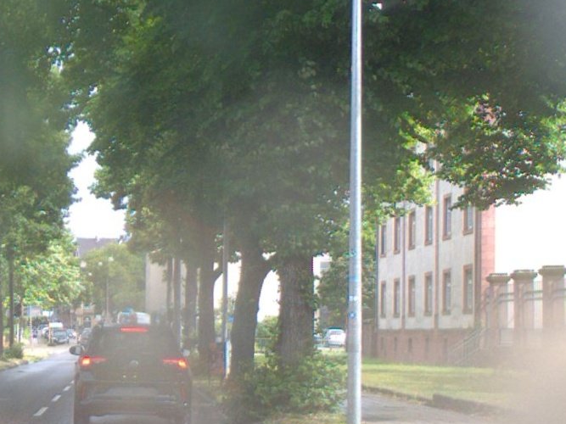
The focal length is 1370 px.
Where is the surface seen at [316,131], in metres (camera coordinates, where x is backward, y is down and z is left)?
(-21.85, -1.21, -0.51)

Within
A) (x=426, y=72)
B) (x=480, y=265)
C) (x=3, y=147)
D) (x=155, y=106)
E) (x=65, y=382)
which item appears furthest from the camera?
(x=480, y=265)

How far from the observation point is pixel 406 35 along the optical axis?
21755mm

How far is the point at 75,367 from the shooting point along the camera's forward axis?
63.4 ft

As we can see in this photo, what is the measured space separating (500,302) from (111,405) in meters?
39.0

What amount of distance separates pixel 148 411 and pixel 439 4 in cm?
741

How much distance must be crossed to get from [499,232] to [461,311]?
15.2ft

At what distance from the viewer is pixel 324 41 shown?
2211 centimetres

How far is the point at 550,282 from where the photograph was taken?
4974cm

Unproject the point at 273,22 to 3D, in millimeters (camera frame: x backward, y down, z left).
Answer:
(-21040, -2726, 151)

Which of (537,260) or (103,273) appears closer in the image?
(103,273)

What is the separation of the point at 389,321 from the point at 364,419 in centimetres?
5657

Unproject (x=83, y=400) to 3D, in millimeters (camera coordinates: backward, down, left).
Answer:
(-19355, 2572, 2839)

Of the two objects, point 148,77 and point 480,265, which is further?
point 480,265

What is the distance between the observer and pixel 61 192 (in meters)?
53.4

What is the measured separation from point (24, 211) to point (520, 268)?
24.7 m

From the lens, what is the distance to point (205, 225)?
4437 cm

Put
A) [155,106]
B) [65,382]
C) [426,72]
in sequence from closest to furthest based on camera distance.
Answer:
[65,382] < [426,72] < [155,106]

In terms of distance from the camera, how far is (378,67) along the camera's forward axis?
21537mm

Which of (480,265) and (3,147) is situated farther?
(480,265)

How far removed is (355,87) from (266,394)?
15.6 ft

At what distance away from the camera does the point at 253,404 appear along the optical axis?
21.8m

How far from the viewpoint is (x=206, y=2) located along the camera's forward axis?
23.0m
